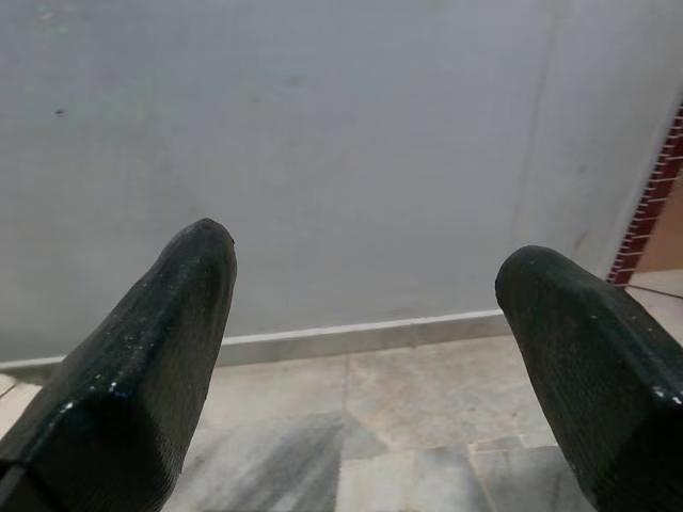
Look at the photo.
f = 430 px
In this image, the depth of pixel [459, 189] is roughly 94.1cm.
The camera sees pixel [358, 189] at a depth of 91.5cm.
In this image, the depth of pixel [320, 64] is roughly 80.0cm.
